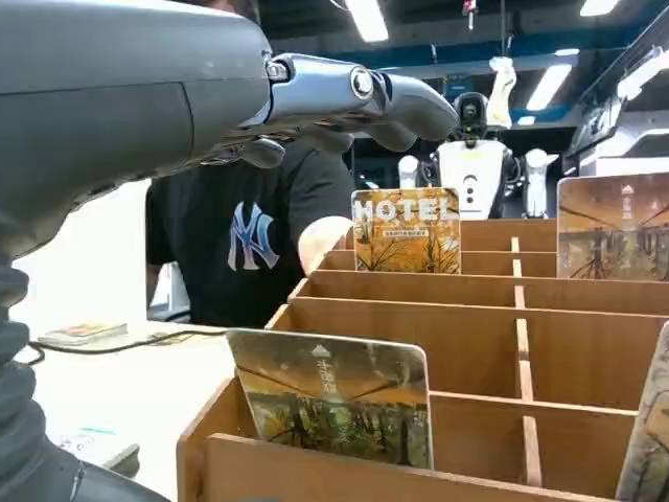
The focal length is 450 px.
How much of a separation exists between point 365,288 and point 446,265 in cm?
3.9

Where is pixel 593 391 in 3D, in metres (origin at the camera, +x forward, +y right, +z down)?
(0.157, 0.092, 0.050)

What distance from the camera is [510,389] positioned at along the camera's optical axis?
165 mm

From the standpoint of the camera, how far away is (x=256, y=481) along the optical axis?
124mm

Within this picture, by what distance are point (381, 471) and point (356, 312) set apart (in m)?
0.07

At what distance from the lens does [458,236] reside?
202 mm

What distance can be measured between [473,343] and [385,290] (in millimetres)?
46

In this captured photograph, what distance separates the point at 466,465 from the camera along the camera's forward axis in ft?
0.43

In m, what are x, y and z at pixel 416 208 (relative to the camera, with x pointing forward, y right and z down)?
(0.206, 0.037, -0.019)

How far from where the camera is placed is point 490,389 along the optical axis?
166 millimetres

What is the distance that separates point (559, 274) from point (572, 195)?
0.03m

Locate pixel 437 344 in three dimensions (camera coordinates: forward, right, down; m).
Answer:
(0.171, 0.039, 0.036)

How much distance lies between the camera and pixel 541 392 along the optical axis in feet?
0.53

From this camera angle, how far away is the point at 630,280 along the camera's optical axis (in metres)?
0.18

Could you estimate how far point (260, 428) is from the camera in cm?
12.9

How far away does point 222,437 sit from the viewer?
5.04 inches
